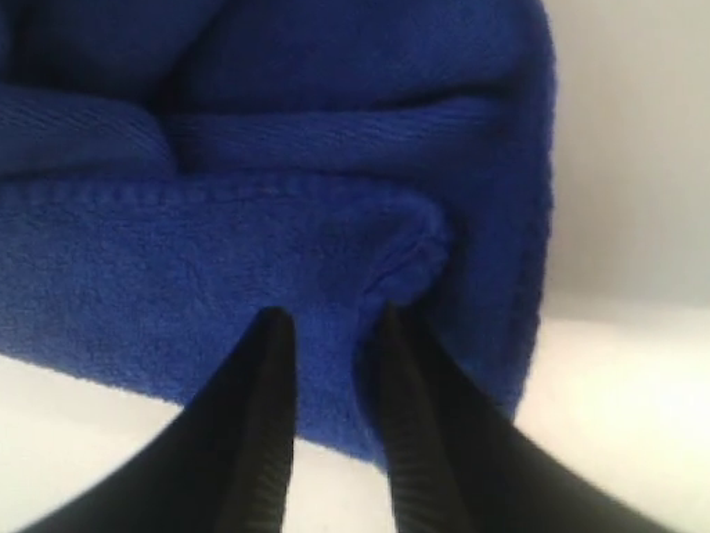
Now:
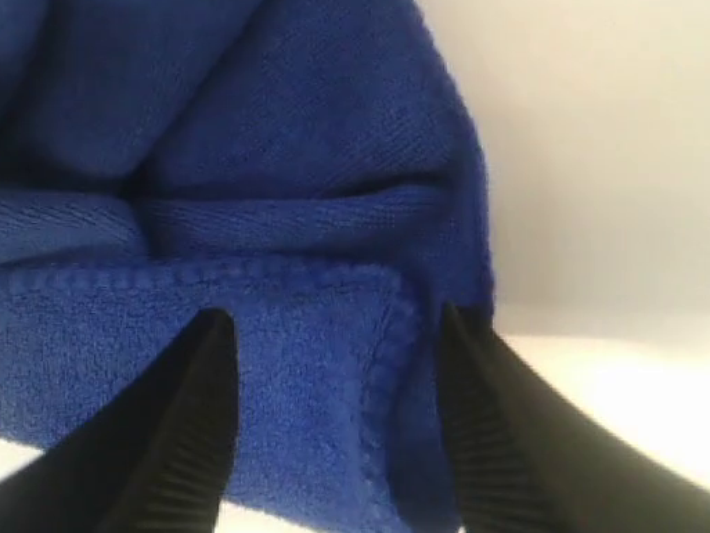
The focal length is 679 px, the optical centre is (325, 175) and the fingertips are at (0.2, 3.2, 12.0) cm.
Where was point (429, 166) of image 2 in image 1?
[492, 75]
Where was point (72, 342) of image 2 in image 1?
[95, 261]
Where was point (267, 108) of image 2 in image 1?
[312, 8]
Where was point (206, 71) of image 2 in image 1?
out of view
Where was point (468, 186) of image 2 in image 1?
[535, 97]
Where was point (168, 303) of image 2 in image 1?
[200, 222]
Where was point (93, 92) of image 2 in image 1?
out of view
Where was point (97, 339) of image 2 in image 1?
[122, 259]
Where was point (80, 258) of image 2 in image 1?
[107, 169]
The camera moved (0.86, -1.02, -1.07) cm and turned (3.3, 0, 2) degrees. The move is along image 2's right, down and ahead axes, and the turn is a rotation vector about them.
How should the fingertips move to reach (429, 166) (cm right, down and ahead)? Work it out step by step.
In image 1: (492, 75)
Lens distortion: small
Without the rotation = (492, 75) rotated by (-3.3, 0, -2) degrees = (488, 109)
Parallax in x = 488 - 429 = 59 px
Pixels from centre = 488 - 325 = 163 px
Depth = (focal length * move right - pixels from centre * move ahead) / parallax = (679 * 0.86 - 163 * (-1.07)) / 59 = (583.94 - (-174.41)) / 59 = 758.35 / 59 = 12.9 cm
Right of the camera = (x - centre x) * depth / focal length = (429 - 325) * 12.9 / 679 = 2.0 cm
Down from the camera = (y - centre y) * depth / focal length = (166 - 175) * 12.9 / 679 = -0.2 cm
Offset = (right, down, depth) - fingertips = (2.0, -0.2, 12.9) - (0.2, 3.2, 12.0) = (1.8, -3.4, 0.9) cm
Between the fingers? no
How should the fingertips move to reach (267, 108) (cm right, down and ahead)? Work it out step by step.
In image 1: (312, 8)
Lens distortion: small
Without the rotation = (312, 8) rotated by (-3.3, 0, -2) degrees = (307, 49)
Parallax in y = 49 - 108 = -59 px
Pixels from centre = 49 - 175 = -126 px
Depth = (focal length * move down - pixels from centre * move ahead) / parallax = (679 * (-1.02) - (-126) * (-1.07)) / (-59) = (-692.58 - 134.82) / (-59) = -827.4 / (-59) = 14.0 cm
Right of the camera = (x - centre x) * depth / focal length = (267 - 325) * 14.0 / 679 = -1.2 cm
Down from the camera = (y - centre y) * depth / focal length = (108 - 175) * 14.0 / 679 = -1.4 cm
Offset = (right, down, depth) - fingertips = (-1.2, -1.4, 14.0) - (0.2, 3.2, 12.0) = (-1.4, -4.6, 2.0) cm
Between the fingers? no
